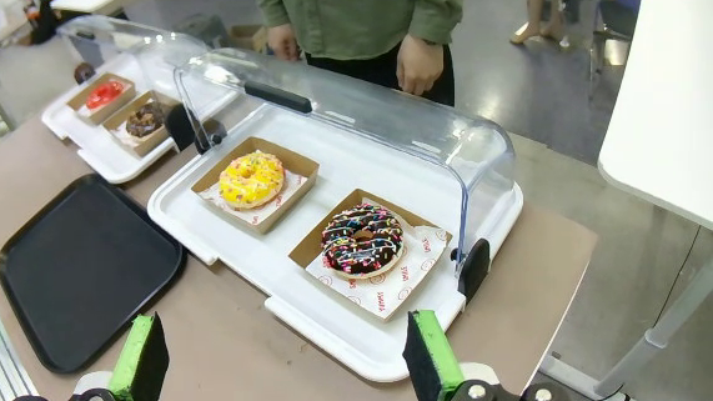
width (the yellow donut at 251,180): 93 mm
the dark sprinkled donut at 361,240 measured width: 90 mm
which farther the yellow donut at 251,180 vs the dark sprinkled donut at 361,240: the yellow donut
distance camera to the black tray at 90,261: 614 mm
